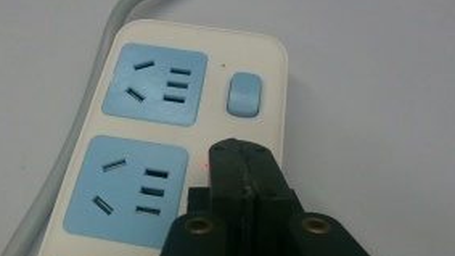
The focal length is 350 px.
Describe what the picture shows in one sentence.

A dark gripper is positioned over a white power strip with blue socket panels and a blue switch, lying on a plain grey surface with its grey cable alongside.

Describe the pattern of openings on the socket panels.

Dark slots, some straight and some slanted

Give your best guess for how wide the blue switch located at (245, 94) is. (in cm)

1.1 centimeters, roughly.

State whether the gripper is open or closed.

Closed

